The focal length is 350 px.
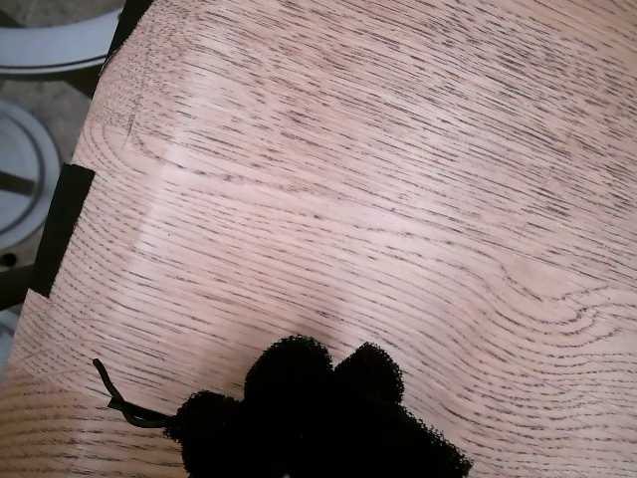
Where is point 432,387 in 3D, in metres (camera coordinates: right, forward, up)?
(0.037, 0.110, -0.049)

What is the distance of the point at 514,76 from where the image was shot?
4.44 inches

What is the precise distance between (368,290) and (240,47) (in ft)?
0.27

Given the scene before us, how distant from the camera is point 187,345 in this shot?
0.337ft

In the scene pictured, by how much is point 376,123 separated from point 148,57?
70 mm

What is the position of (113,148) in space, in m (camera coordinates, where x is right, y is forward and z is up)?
(-0.058, 0.101, 0.025)

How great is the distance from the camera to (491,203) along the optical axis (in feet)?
0.37

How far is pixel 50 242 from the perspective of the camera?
101 mm

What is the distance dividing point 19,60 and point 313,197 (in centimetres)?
9.4

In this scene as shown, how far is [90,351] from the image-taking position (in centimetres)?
10.1

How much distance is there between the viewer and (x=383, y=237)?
0.11 metres

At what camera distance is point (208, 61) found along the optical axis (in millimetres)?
102

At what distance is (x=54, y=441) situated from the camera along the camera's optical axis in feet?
0.33

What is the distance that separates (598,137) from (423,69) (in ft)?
0.21

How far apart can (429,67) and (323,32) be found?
35 mm

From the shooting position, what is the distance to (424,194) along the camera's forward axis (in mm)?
110

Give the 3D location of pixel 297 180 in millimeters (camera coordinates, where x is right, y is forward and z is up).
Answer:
(-6, 105, 16)
